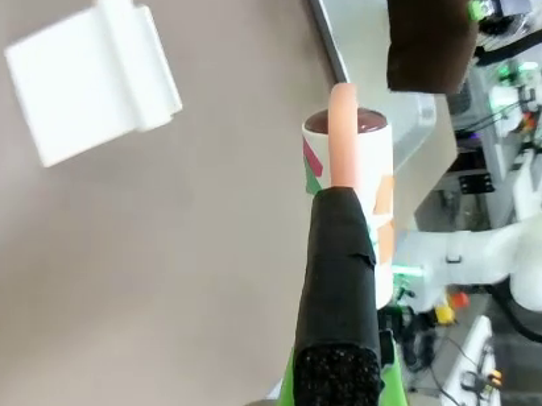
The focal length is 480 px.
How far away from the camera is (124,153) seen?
41.5cm

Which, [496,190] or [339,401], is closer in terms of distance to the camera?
[339,401]

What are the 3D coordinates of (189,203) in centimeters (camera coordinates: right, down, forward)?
(-8.1, 0.0, 46.9)

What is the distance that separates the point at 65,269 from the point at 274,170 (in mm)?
281

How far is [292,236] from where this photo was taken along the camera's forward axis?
582mm

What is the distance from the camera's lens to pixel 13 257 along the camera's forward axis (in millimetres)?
333

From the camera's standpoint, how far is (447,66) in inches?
19.82

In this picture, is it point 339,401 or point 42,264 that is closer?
point 339,401

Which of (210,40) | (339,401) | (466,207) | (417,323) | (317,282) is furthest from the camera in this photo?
(466,207)

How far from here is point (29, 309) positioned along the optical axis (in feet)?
1.114

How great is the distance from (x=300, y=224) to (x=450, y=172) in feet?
5.583

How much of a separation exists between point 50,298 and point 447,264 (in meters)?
0.800

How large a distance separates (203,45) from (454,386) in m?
1.017

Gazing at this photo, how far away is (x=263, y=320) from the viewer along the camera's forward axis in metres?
0.538

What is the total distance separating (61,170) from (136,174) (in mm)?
74

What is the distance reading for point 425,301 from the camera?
1.003m

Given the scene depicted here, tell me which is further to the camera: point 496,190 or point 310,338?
point 496,190

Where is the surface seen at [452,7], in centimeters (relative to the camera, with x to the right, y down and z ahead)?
(19.8, -21.9, 47.4)

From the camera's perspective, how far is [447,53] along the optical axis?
1.631 feet

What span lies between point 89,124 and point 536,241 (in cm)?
81.8

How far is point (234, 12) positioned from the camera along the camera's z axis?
0.526 m

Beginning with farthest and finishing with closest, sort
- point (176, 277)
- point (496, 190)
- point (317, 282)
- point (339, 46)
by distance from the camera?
point (496, 190), point (339, 46), point (176, 277), point (317, 282)

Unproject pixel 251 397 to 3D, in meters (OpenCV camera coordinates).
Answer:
(-0.025, 0.220, 0.514)
